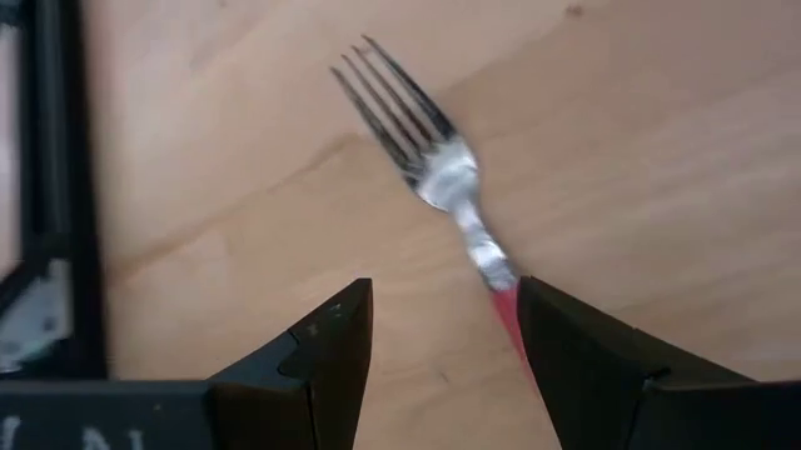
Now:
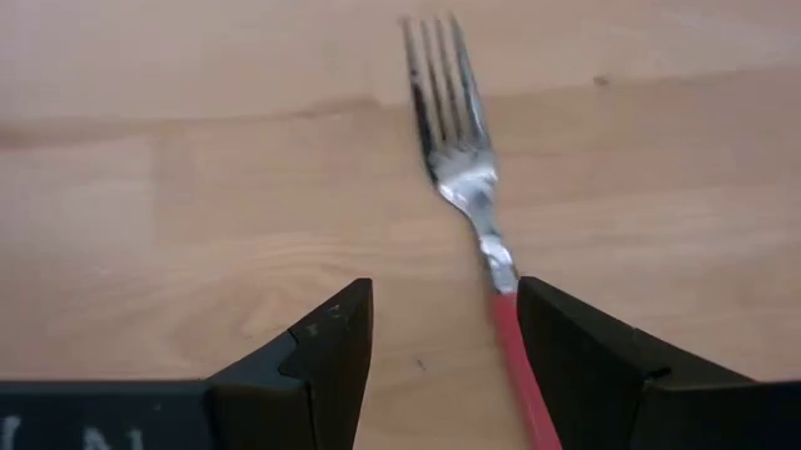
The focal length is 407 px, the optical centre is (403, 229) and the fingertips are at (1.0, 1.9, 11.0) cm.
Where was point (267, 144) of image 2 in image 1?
[286, 204]
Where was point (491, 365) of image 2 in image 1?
[512, 370]
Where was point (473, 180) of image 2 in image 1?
[451, 178]
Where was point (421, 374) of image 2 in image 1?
[445, 386]
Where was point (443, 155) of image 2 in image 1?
[417, 164]
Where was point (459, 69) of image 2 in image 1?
[398, 79]
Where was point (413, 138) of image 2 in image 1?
[388, 157]
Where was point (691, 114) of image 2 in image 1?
out of view
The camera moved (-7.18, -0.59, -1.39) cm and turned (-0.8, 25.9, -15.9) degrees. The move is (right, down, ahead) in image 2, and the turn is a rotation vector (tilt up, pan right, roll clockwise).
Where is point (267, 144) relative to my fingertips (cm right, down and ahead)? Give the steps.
Match in image 1: (286, 204)
Lens distortion: small
Without the rotation = (286, 204) rotated by (0.8, -25.9, 15.9) degrees = (58, 120)
Disparity in x = 58 - 267 = -209 px
Pixels from centre = 58 - 403 = -345 px
Depth = (focal length * move right - pixels from centre * move ahead) / disparity = (407 * (-7.18) - (-345) * (-1.39)) / (-209) = (-2922.26 - 479.55) / (-209) = -3401.81 / (-209) = 16.3 cm
Right of the camera = (x - centre x) * depth / focal length = (267 - 403) * 16.3 / 407 = -5.4 cm
Down from the camera = (y - centre y) * depth / focal length = (144 - 229) * 16.3 / 407 = -3.4 cm
Offset = (right, down, depth) - fingertips = (-5.4, -3.4, 16.3) - (1.0, 1.9, 11.0) = (-6.4, -5.3, 5.3) cm
Between the fingers? no
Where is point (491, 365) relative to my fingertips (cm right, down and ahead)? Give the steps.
Match in image 1: (512, 370)
Lens distortion: small
Without the rotation = (512, 370) rotated by (0.8, -25.9, 15.9) degrees = (285, 363)
Disparity in x = 285 - 491 = -206 px
Pixels from centre = 285 - 403 = -118 px
Depth = (focal length * move right - pixels from centre * move ahead) / disparity = (407 * (-7.18) - (-118) * (-1.39)) / (-206) = (-2922.26 - 164.02) / (-206) = -3086.28 / (-206) = 15.0 cm
Right of the camera = (x - centre x) * depth / focal length = (491 - 403) * 15.0 / 407 = 3.2 cm
Down from the camera = (y - centre y) * depth / focal length = (365 - 229) * 15.0 / 407 = 5.0 cm
Offset = (right, down, depth) - fingertips = (3.2, 5.0, 15.0) - (1.0, 1.9, 11.0) = (2.2, 3.1, 4.0) cm
Between the fingers? no
